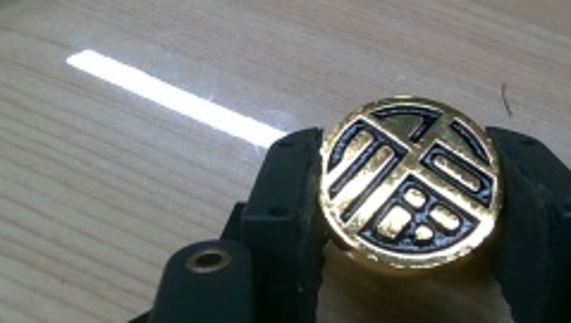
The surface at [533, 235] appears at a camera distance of 73 millimeters.
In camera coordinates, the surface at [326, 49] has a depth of 139 millimeters.
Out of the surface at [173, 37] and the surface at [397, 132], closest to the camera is the surface at [397, 132].
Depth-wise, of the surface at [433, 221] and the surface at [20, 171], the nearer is the surface at [433, 221].
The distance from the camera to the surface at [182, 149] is 130 millimeters.
